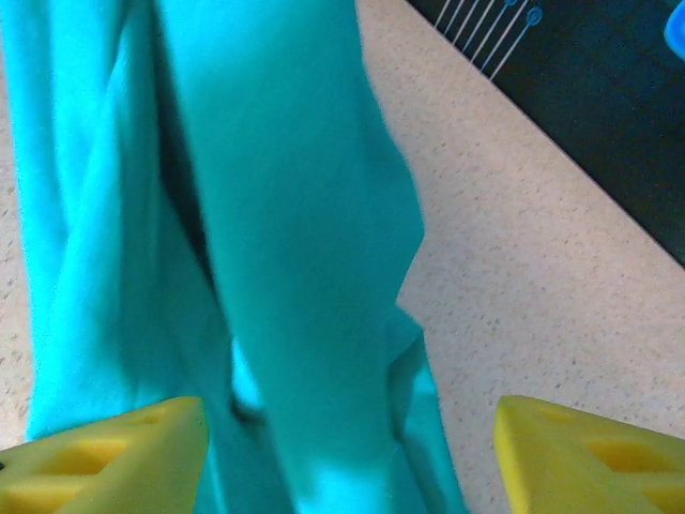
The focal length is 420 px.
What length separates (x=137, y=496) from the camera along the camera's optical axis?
0.065m

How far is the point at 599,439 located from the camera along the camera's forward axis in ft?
0.230

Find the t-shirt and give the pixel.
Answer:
[289,236]

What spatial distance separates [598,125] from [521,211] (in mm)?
147

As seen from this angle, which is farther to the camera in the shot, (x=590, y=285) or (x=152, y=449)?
(x=590, y=285)

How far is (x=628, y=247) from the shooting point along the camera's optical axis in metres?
0.458

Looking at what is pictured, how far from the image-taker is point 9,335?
10.36 inches

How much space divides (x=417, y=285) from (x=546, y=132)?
0.305 meters

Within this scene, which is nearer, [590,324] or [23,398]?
[23,398]

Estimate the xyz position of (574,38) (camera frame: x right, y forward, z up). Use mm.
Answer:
(251, 452, 243)

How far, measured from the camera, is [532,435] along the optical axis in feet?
0.248

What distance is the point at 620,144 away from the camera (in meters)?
0.463

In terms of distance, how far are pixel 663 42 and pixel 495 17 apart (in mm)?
184

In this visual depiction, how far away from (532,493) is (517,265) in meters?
0.355

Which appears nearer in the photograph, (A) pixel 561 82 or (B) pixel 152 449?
(B) pixel 152 449

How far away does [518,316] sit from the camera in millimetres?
376

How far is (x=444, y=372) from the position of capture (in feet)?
1.086

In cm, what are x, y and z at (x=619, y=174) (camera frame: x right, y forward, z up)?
(31.6, 47.7, 10.0)
